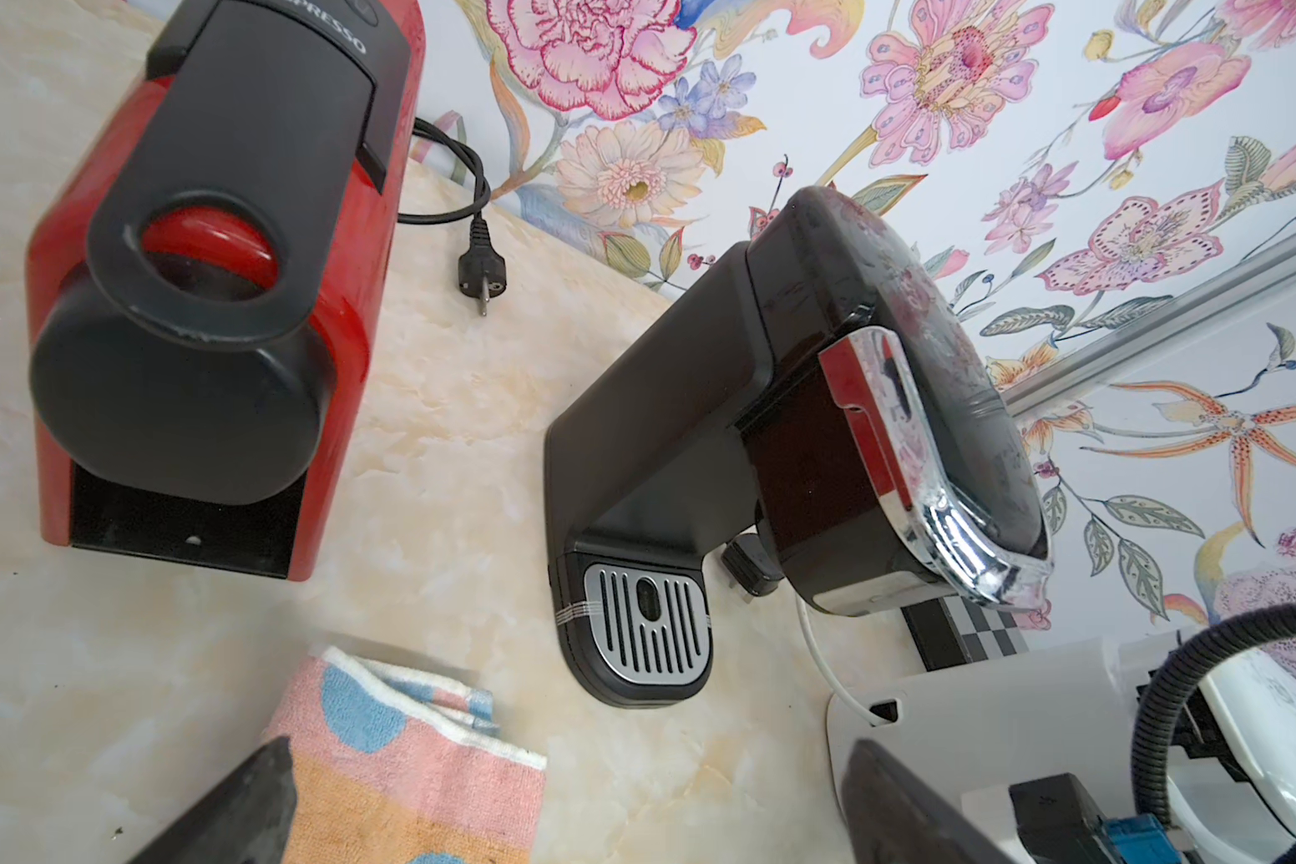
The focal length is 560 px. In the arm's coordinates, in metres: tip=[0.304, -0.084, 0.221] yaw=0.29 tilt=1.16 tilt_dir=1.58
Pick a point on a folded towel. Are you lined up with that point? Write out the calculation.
Folded towel: pixel (405, 801)
Going straight down, the gripper lands at: (337, 832)
Gap right in the picture: about 0.025 m
Gap up in the picture: about 0.010 m
Picture right, in the arm's axes = (cos(yaw), sin(yaw)) = (cos(0.29), sin(0.29)) = (0.958, 0.286)
Picture up, in the arm's axes = (-sin(yaw), cos(yaw)) = (-0.286, 0.958)
Move = gap right * picture right + gap up * picture up = 0.025 * (0.958, 0.286) + 0.010 * (-0.286, 0.958) = (0.021, 0.017) m
Goal = tip + move = (0.304, -0.084) + (0.021, 0.017) = (0.325, -0.067) m
Length of the move = sqrt(0.021^2 + 0.017^2) = 0.027 m
Lined up (within 0.02 m)? 0.027 >= 0.02, so no
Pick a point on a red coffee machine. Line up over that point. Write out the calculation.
Red coffee machine: pixel (215, 272)
Going straight down, the gripper lands at: (337, 832)
Gap right in the picture: about -0.082 m
Gap up in the picture: about 0.091 m
Picture right, in the arm's axes = (cos(yaw), sin(yaw)) = (cos(0.29), sin(0.29)) = (0.958, 0.286)
Picture up, in the arm's axes = (-sin(yaw), cos(yaw)) = (-0.286, 0.958)
Move = gap right * picture right + gap up * picture up = -0.082 * (0.958, 0.286) + 0.091 * (-0.286, 0.958) = (-0.105, 0.064) m
Goal = tip + move = (0.304, -0.084) + (-0.105, 0.064) = (0.199, -0.020) m
Length of the move = sqrt((-0.105)^2 + 0.064^2) = 0.123 m
Lined up already (within 0.02 m)? 0.123 >= 0.02, so no
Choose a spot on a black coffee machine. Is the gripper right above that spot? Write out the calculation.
Black coffee machine: pixel (778, 455)
Going straight down, the gripper lands at: (337, 832)
Gap right in the picture: about 0.134 m
Gap up in the picture: about 0.133 m
Picture right, in the arm's axes = (cos(yaw), sin(yaw)) = (cos(0.29), sin(0.29)) = (0.958, 0.286)
Picture up, in the arm's axes = (-sin(yaw), cos(yaw)) = (-0.286, 0.958)
Move = gap right * picture right + gap up * picture up = 0.134 * (0.958, 0.286) + 0.133 * (-0.286, 0.958) = (0.090, 0.166) m
Goal = tip + move = (0.304, -0.084) + (0.090, 0.166) = (0.394, 0.082) m
Length of the move = sqrt(0.090^2 + 0.166^2) = 0.189 m
Lined up (within 0.02 m)? 0.189 >= 0.02, so no
